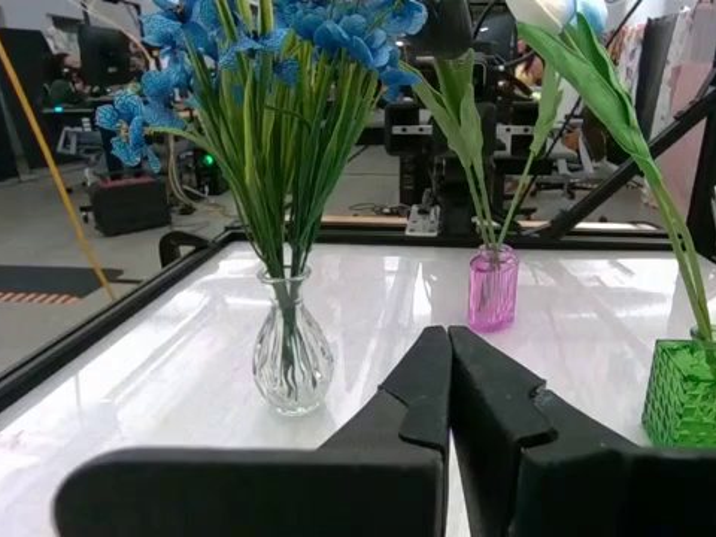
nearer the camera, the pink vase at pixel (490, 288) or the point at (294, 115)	the point at (294, 115)
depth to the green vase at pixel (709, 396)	27.5 centimetres
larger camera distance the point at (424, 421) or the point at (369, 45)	the point at (369, 45)
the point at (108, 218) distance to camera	374.8 centimetres
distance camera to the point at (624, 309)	52.4 centimetres
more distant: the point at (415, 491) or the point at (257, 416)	the point at (257, 416)
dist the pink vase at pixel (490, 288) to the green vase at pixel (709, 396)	22.7 centimetres
